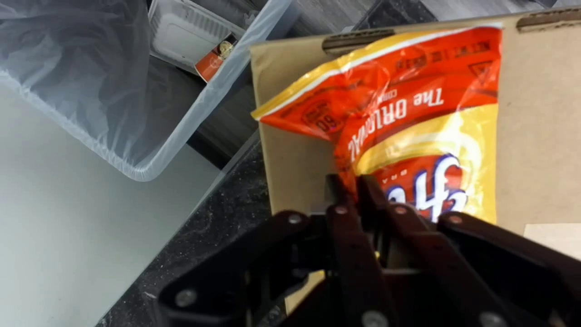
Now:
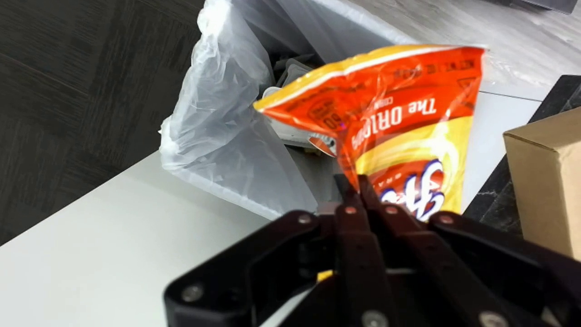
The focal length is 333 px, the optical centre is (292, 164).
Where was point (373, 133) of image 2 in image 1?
moved
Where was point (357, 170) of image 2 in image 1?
moved
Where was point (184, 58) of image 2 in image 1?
out of view
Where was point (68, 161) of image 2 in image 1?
out of view
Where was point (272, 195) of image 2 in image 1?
[69, 96]
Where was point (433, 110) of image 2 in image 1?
moved
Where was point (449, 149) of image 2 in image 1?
moved
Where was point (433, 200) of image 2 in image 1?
moved
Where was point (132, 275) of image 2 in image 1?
out of view
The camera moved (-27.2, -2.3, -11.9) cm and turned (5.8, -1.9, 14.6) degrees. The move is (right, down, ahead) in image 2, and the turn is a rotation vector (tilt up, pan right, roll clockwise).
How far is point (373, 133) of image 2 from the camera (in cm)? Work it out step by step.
In image 1: it moved, so can't triangulate
Depth by eye ~ 16.0 cm
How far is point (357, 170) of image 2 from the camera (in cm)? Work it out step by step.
In image 1: it moved, so can't triangulate
Depth by eye ~ 16.3 cm
